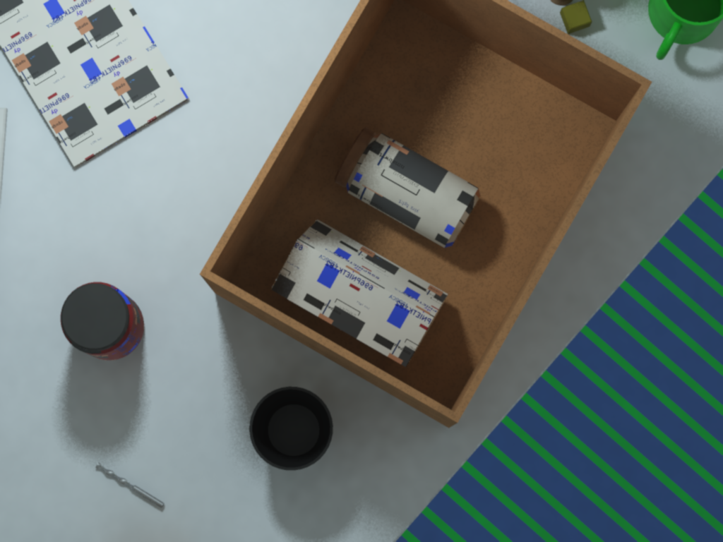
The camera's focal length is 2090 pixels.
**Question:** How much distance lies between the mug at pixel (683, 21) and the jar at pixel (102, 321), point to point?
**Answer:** Roughly 0.70 m

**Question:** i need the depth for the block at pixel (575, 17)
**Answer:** Roughly 2.33 m

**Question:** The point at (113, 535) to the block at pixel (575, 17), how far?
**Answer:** Roughly 0.77 m

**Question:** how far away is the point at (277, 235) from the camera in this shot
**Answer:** Roughly 2.33 m

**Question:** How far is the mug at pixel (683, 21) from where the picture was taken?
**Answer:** Roughly 2.25 m

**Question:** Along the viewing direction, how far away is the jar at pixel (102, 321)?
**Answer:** Roughly 2.19 m

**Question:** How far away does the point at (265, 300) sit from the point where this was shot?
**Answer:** Roughly 2.32 m

